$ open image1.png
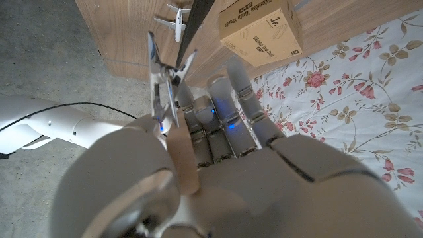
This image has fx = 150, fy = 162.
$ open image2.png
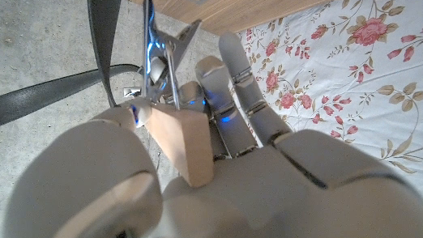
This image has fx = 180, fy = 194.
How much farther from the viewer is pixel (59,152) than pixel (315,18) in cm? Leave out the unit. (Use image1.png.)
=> 32.7
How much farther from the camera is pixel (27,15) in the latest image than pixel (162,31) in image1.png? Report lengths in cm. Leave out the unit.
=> 14.0
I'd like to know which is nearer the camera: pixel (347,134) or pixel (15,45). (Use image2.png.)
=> pixel (347,134)
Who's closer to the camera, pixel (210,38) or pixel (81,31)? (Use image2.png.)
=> pixel (81,31)
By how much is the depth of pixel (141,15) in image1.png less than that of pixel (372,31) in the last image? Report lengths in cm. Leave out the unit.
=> 6.6
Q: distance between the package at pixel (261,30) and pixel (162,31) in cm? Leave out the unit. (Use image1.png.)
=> 28.3
